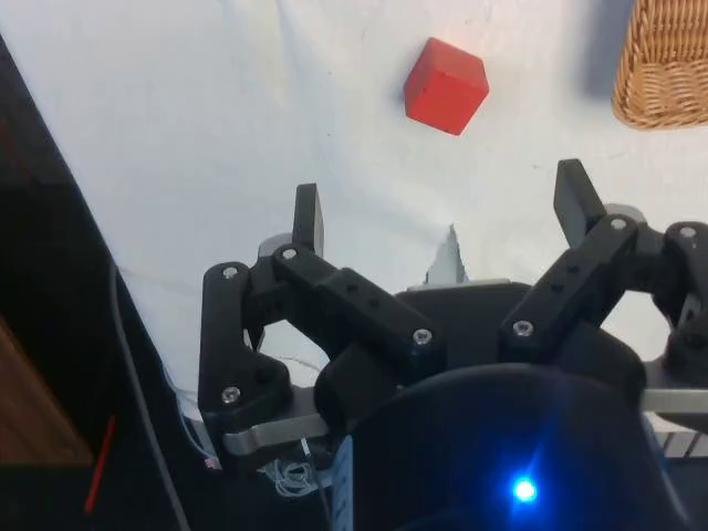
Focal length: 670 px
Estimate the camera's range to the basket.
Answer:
In camera coordinates, the basket has a depth of 55.7 centimetres.
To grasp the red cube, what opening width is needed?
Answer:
Width-wise, the red cube comes in at 6.8 centimetres.
